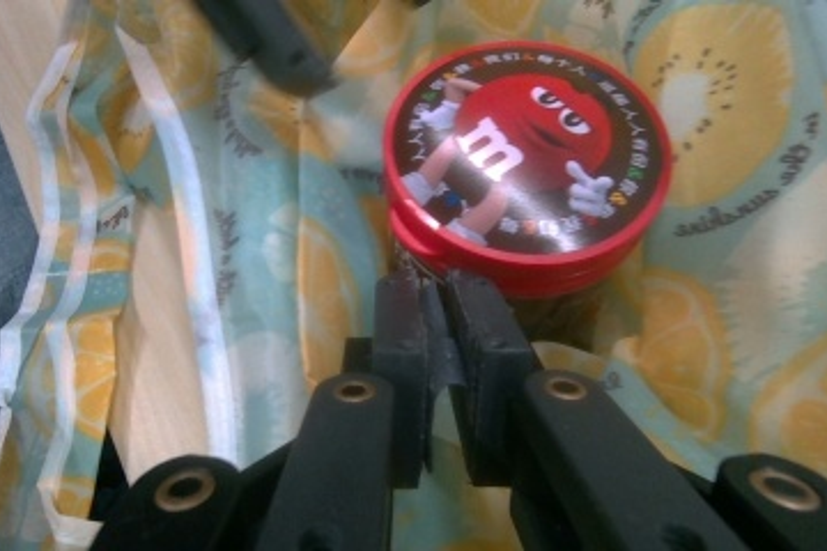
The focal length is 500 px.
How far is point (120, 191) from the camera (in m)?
0.189
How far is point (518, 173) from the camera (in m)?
0.105
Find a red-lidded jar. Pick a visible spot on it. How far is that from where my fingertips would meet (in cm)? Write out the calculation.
Where the fingertips would meet: pixel (424, 304), depth ≈ 11.2 cm
Red-lidded jar: pixel (529, 145), depth ≈ 10.8 cm
Forward = object depth - fingertip depth = 10.8 - 11.2 = -0.4 cm
Right of the fingertips ≈ 2.2 cm
Down from the fingertips ≈ -3.5 cm
Total distance = √(forward² + right² + down²) = √((-0.4)² + 2.2² + (-3.5)²) = 4.2 cm
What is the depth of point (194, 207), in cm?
13.1
